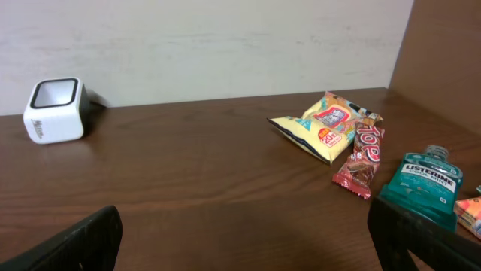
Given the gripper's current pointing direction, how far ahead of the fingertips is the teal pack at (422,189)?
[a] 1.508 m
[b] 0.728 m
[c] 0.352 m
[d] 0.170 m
d

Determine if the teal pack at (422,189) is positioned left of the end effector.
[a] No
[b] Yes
a

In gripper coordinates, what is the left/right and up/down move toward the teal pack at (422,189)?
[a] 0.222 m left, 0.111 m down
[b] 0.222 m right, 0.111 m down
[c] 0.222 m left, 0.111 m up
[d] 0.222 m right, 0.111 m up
b

